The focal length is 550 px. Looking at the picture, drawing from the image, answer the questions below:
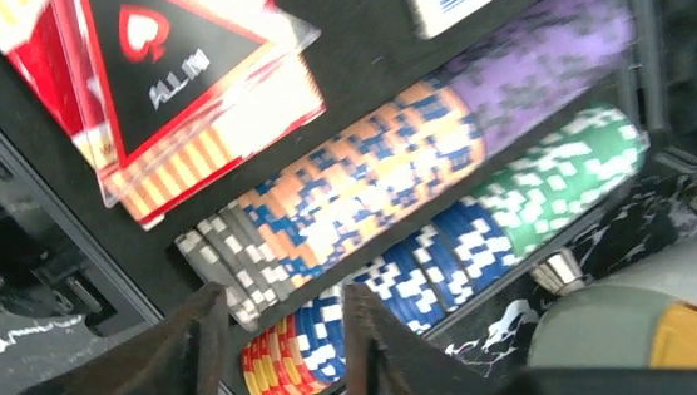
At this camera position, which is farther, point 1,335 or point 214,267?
point 1,335

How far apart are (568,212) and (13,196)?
0.691 ft

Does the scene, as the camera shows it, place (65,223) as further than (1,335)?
No

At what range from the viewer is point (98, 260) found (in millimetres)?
159

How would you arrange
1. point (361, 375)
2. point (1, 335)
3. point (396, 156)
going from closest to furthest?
1. point (361, 375)
2. point (396, 156)
3. point (1, 335)

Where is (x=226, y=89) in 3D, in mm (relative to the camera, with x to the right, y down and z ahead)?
(-32, -28, 141)

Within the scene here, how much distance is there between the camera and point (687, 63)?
0.246 m

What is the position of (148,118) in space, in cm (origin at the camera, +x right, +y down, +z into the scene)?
(-5.1, -2.0, 13.5)

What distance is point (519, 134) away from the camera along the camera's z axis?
0.647 feet

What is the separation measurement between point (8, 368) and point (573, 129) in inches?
9.82

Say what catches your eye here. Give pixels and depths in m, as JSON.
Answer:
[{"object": "red-yellow chips", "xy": [280, 368], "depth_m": 0.195}]

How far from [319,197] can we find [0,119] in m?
0.091

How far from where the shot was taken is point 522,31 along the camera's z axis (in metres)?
0.190

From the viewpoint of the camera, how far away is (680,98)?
0.834 ft

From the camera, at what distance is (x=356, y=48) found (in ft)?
0.565

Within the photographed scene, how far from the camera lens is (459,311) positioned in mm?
238

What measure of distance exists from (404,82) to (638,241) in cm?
25.6

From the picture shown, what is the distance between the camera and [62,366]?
0.221 metres
